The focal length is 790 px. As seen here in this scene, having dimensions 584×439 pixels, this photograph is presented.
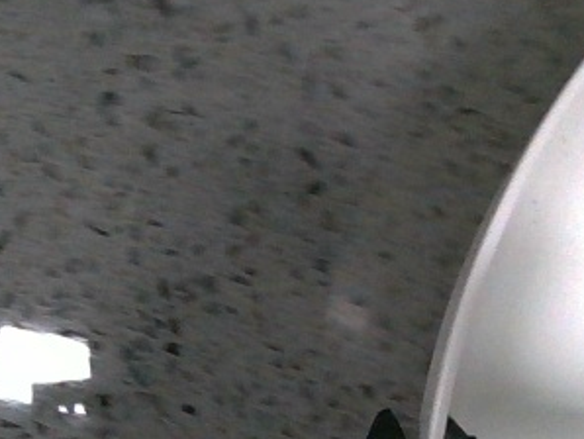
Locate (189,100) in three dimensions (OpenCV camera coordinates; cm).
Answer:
(-1.4, -1.6, 10.8)

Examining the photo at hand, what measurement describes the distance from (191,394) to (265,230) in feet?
0.08

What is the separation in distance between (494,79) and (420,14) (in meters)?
0.01

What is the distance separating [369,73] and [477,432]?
52 millimetres

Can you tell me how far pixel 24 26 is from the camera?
0.10m

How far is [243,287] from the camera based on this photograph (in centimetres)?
10.9

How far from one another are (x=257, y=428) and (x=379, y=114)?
0.156 feet

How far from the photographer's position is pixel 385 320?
0.11 m

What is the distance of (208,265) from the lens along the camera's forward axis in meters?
0.11

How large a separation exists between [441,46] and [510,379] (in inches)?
1.89

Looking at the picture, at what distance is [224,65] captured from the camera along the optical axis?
10.8 cm

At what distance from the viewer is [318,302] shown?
0.11 m

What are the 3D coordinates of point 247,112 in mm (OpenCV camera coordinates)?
(-6, -14, 109)

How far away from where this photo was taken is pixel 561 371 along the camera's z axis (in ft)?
0.35

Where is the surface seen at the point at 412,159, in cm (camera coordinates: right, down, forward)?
(1.7, -0.8, 11.2)

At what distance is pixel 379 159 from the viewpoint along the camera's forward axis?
11.2cm

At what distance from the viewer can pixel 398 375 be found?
0.11 metres

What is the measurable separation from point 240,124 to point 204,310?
0.03 m
